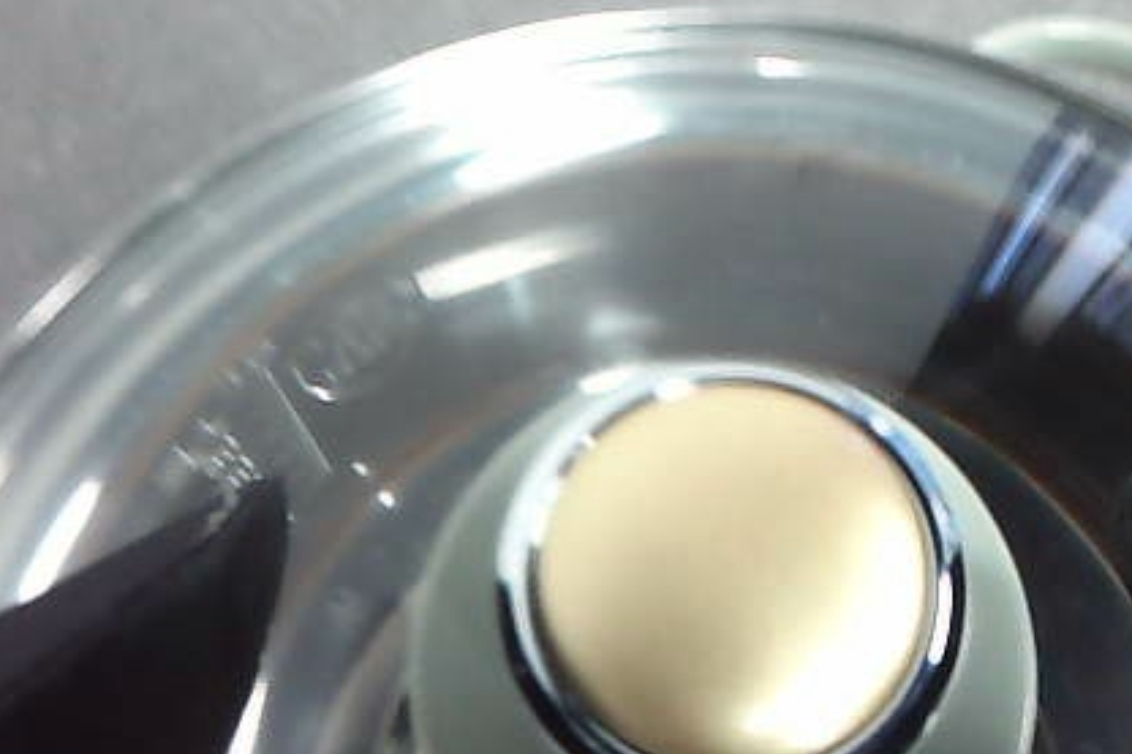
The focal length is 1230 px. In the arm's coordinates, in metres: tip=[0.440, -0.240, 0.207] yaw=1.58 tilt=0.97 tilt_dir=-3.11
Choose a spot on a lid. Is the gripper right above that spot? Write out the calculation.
Lid: at (534, 210)
Going straight down, the gripper lands at: (708, 509)
Error right in the image ≈ -0.033 m
Error up in the image ≈ 0.083 m
Image right, in the arm's axes = (cos(yaw), sin(yaw)) = (cos(1.58), sin(1.58)) = (-0.009, 1.000)
Image up, in the arm's axes = (-sin(yaw), cos(yaw)) = (-1.000, -0.009)
Move = error right * image right + error up * image up = -0.033 * (-0.009, 1.000) + 0.083 * (-1.000, -0.009) = (-0.083, -0.034) m
Target = tip + move = (0.440, -0.240) + (-0.083, -0.034) = (0.357, -0.274) m
Length of the move = sqrt((-0.083)^2 + (-0.034)^2) = 0.090 m
Lined up (within 0.02 m)? 0.090 >= 0.02, so no
